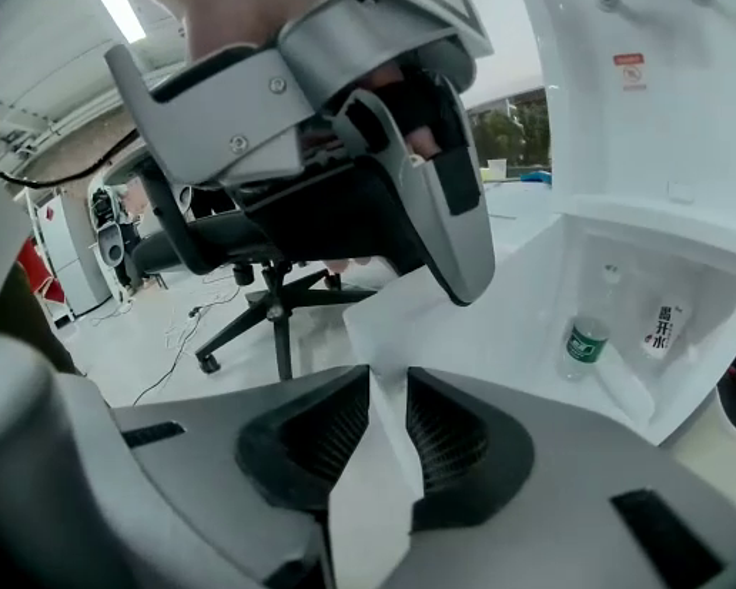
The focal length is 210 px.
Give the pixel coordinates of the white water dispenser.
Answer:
(651, 93)

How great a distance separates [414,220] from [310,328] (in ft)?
2.541

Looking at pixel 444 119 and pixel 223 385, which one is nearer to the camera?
pixel 444 119

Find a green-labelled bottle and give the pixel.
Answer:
(589, 337)

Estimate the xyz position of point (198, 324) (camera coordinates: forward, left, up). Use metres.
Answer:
(1.003, 0.886, -0.175)

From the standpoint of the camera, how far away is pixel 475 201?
0.086 m

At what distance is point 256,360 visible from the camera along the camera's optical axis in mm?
714

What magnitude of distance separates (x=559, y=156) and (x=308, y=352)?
2.501 feet

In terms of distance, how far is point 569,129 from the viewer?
0.128 m

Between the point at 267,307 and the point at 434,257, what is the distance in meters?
0.611

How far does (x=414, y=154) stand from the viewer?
8.0 cm

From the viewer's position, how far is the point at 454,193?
0.276ft

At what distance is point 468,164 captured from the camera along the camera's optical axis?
0.259ft

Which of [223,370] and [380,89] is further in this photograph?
[223,370]

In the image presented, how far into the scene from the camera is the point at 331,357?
2.187ft

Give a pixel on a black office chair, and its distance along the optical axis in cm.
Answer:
[270, 294], 67.6 cm

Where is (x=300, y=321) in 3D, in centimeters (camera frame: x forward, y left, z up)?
(86.0, 27.1, -11.1)

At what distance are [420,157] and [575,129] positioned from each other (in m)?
0.228

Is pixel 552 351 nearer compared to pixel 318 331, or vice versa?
pixel 552 351

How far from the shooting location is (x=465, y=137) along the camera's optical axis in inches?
2.95
